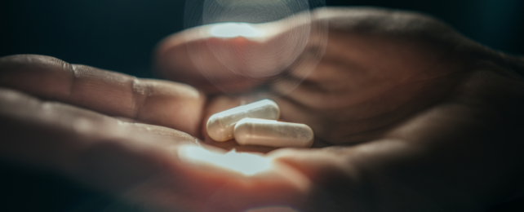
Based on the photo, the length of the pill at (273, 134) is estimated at 0.8 inches.
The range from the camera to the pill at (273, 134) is 3.2 inches.
